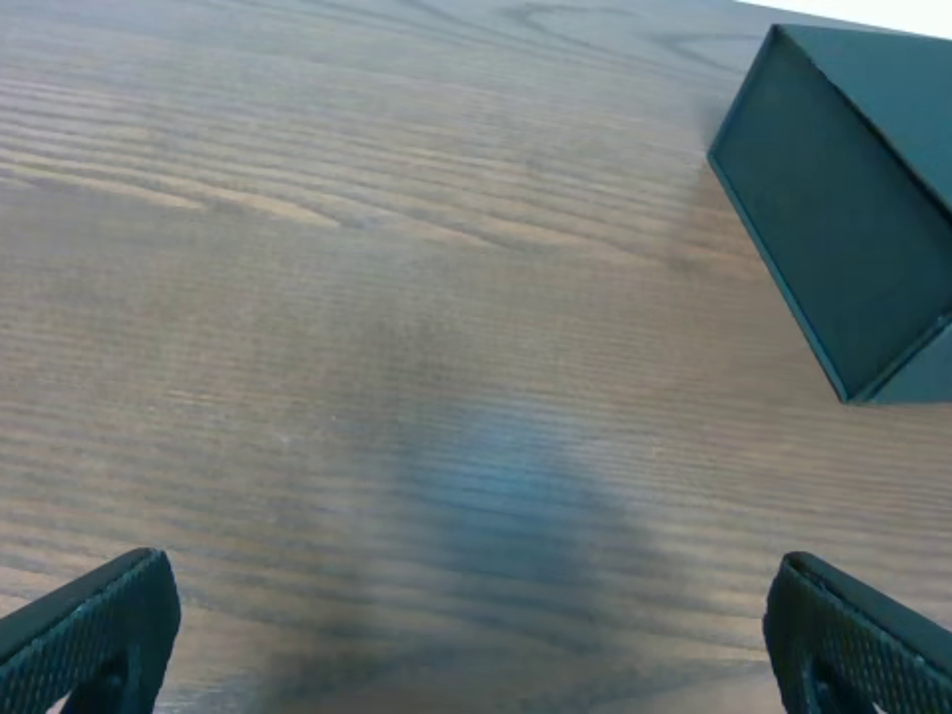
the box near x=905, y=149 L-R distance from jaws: right by 172 millimetres
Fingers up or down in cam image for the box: up
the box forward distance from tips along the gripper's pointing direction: 189 millimetres
